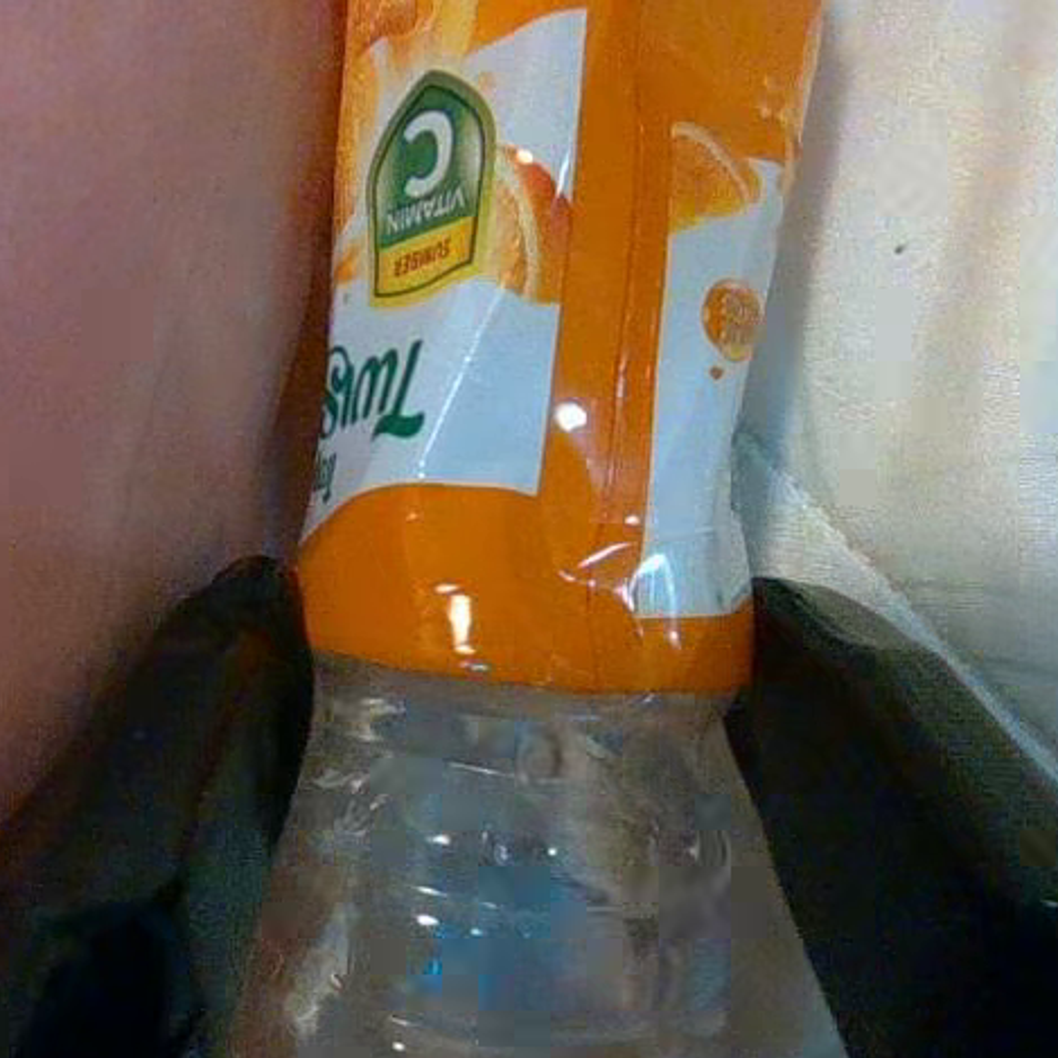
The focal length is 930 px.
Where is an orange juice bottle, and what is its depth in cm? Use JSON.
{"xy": [565, 170], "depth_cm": 8.1}
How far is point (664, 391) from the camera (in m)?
0.081
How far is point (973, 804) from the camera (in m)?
0.063
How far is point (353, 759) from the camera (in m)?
0.089
